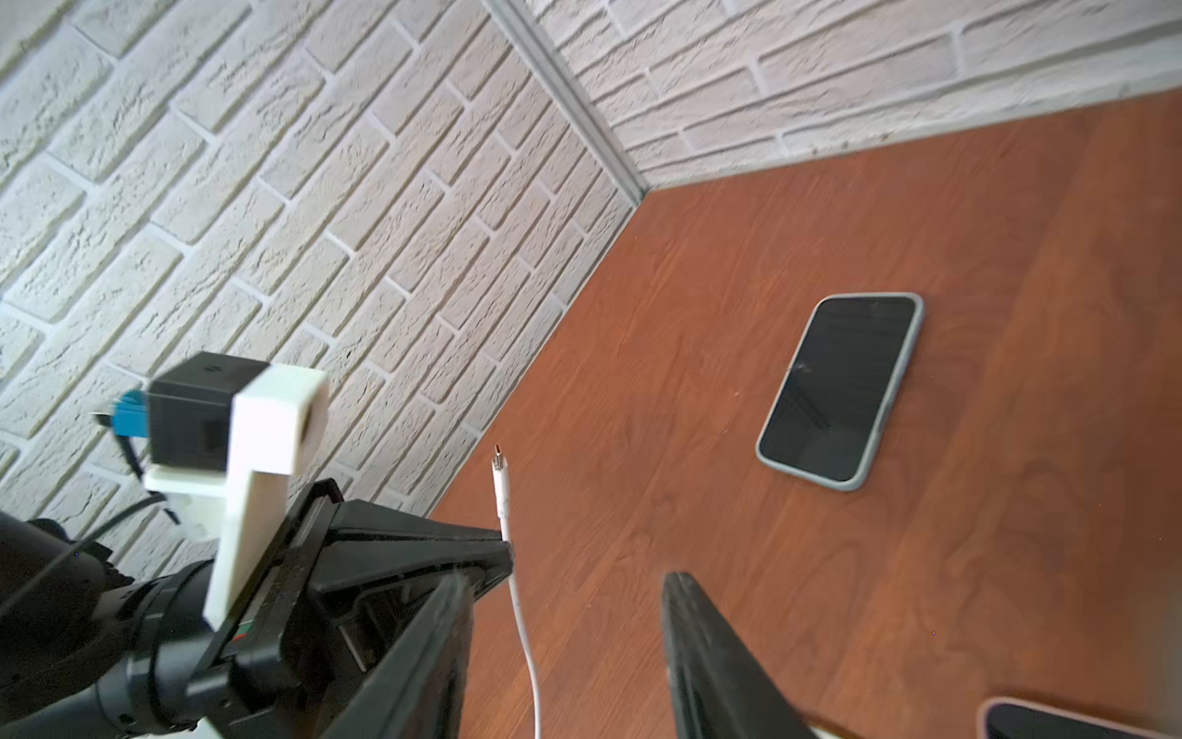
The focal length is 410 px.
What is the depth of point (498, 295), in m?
0.705
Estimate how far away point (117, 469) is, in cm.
50.9
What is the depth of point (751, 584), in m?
0.289
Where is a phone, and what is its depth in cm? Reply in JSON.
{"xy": [822, 429], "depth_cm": 30.6}
